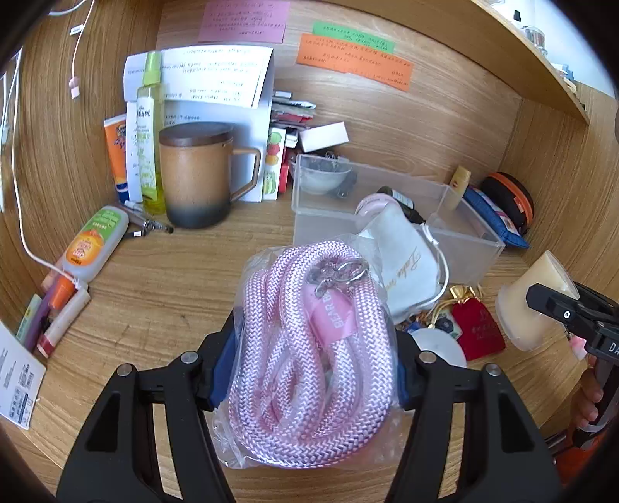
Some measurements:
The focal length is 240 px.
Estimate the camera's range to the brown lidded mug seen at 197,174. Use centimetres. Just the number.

21.9

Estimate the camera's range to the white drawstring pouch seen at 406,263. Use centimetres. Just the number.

18.4

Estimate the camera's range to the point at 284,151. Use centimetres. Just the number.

30.3

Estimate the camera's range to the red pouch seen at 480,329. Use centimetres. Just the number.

19.4

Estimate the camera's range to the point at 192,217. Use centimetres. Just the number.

24.7

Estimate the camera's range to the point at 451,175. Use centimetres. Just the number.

45.8

